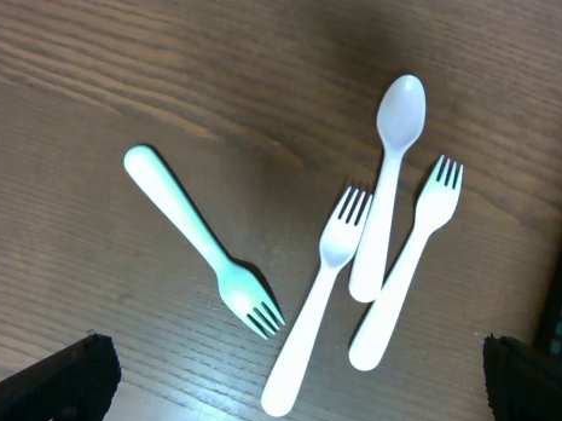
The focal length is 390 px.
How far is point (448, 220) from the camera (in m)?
0.28
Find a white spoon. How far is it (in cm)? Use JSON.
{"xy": [403, 107], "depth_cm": 27.1}
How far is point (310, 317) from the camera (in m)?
0.27
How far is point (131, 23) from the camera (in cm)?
28.1
